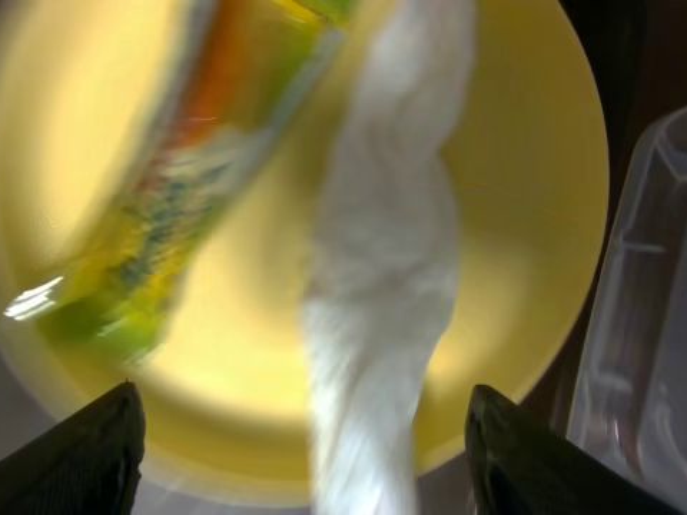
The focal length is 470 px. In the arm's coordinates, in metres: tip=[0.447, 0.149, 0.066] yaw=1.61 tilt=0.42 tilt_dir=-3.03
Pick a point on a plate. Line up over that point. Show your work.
Plate: at (72, 56)
Where the gripper would land: (304, 364)
Offset right in the picture ≈ -0.076 m
Offset up in the picture ≈ 0.098 m
Picture right, in the arm's axes = (cos(yaw), sin(yaw)) = (cos(1.61), sin(1.61)) = (-0.039, 0.999)
Picture up, in the arm's axes = (-sin(yaw), cos(yaw)) = (-0.999, -0.039)
Move = offset right * picture right + offset up * picture up = -0.076 * (-0.039, 0.999) + 0.098 * (-0.999, -0.039) = (-0.095, -0.080) m
New position = tip + move = (0.447, 0.149) + (-0.095, -0.080) = (0.352, 0.069) m
Distance to move = sqrt((-0.095)^2 + (-0.080)^2) = 0.124 m
Already lined up (within 0.02 m)? 0.124 >= 0.02, so no
